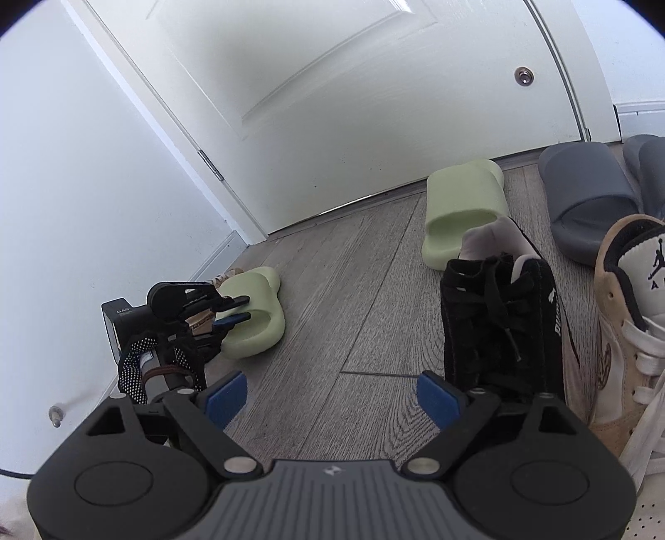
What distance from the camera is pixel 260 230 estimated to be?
0.813 meters

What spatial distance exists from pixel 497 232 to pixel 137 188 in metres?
0.790

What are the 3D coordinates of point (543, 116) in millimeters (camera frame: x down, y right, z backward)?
(-290, 325, -339)

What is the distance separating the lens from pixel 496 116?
1.247ft

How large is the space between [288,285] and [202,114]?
457 mm

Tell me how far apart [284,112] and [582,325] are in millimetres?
582

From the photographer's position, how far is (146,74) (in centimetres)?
51.4

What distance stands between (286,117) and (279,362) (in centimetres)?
45.6

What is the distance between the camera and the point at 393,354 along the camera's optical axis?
0.952 feet

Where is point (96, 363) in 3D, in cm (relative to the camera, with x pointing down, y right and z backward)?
(13.7, -54.4, -56.6)

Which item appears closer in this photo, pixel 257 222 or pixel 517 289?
pixel 517 289

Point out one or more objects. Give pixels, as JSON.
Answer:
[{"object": "tan shoe", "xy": [226, 275]}]

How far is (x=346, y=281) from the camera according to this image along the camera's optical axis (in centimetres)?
43.5

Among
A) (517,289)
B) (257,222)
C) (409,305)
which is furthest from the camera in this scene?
(257,222)

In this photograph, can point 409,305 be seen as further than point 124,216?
No

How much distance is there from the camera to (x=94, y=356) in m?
0.565

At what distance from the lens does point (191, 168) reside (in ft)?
2.408

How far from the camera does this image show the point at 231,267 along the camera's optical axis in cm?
83.6
